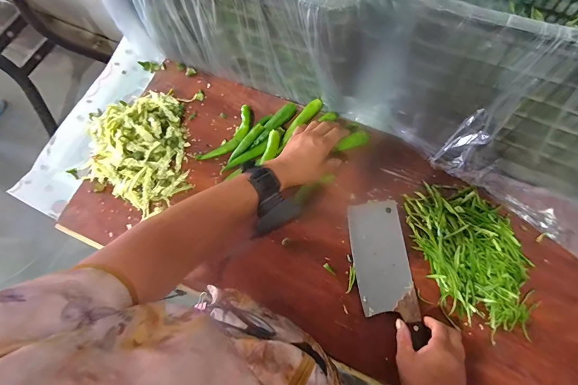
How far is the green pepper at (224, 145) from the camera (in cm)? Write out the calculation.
Opposite edges: (248, 105), (199, 160)
Actual size ~ 14.1 cm
Apparent size = sqrt((248 - 199)**2 + (160 - 105)**2) = 74 px
Focal length ~ 310 px
Distance = focal length * actual size / apparent size = 310 * 14.1 / 74 = 59.1 cm
